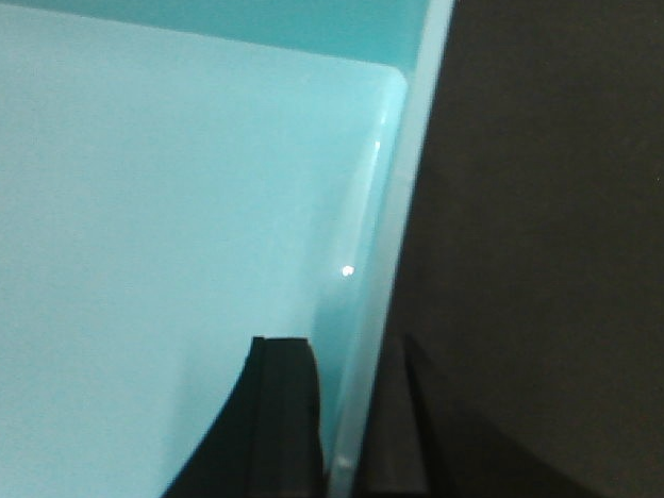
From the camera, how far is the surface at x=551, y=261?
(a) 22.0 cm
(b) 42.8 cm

b

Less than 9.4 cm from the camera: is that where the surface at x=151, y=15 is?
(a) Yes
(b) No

b

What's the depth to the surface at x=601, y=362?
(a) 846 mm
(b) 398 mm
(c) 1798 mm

b

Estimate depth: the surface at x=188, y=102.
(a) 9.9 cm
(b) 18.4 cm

b

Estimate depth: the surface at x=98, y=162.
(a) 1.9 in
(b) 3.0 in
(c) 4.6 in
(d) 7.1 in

d

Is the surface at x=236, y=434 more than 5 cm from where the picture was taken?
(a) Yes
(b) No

a

